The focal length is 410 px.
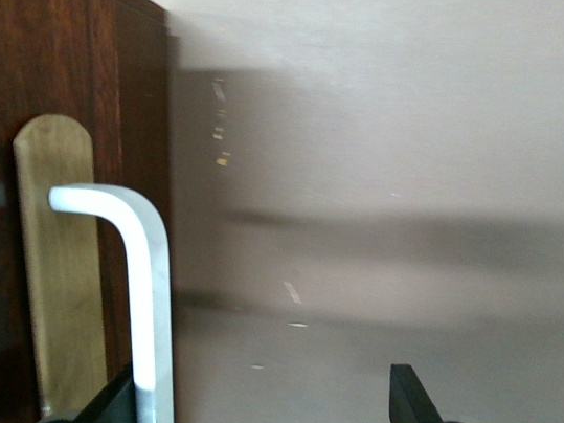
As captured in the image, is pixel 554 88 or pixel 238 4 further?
pixel 238 4

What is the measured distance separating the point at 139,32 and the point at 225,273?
6.26 inches

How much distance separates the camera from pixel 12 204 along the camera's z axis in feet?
0.432

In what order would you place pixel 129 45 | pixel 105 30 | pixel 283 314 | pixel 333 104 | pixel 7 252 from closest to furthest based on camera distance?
pixel 7 252
pixel 105 30
pixel 129 45
pixel 333 104
pixel 283 314

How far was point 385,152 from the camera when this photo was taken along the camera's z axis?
246 mm

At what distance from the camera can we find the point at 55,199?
0.450 feet

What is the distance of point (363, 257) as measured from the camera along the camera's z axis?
0.858 ft

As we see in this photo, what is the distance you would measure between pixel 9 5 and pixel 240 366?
0.251 metres

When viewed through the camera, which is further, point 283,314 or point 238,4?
point 283,314

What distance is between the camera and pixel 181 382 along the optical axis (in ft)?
1.024

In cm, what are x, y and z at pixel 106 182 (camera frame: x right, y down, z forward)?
(-7.4, -1.2, 17.4)

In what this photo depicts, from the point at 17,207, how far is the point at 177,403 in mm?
238

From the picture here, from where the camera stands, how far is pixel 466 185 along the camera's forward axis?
0.239 metres

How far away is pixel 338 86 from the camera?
246 mm

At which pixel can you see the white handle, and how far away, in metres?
(152, 309), 0.128 metres

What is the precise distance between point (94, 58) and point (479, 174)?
208 mm

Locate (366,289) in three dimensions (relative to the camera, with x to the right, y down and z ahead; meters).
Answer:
(0.056, 0.051, 0.265)

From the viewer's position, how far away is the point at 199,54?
262 millimetres
